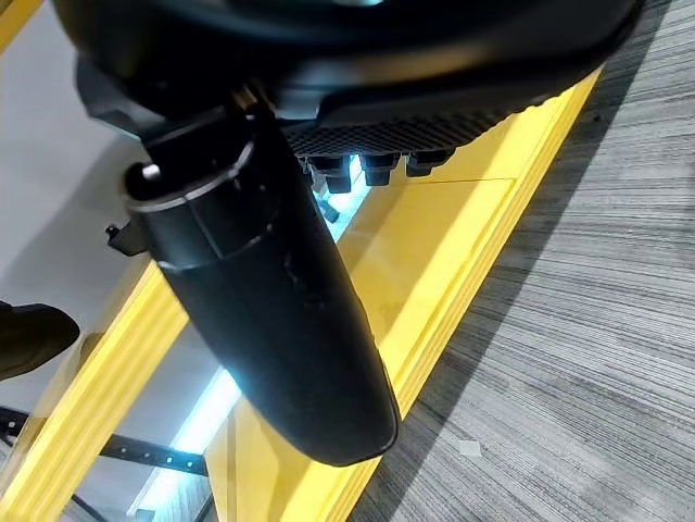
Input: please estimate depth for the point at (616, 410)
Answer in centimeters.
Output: around 48.6cm
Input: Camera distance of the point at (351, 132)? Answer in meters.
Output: around 0.065m
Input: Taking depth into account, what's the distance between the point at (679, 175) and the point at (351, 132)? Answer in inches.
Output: around 31.4in
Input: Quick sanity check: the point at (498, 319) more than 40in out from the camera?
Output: no
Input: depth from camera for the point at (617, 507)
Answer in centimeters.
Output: around 43.4cm
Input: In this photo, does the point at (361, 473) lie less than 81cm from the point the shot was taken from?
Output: yes
